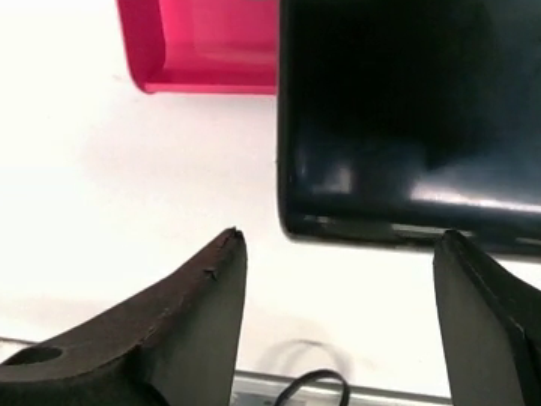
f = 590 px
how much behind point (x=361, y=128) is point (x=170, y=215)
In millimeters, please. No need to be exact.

256

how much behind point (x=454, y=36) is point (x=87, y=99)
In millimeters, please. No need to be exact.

241

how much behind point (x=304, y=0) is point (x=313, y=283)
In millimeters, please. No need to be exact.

276

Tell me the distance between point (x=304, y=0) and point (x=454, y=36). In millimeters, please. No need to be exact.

40

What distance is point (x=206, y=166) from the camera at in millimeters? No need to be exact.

395

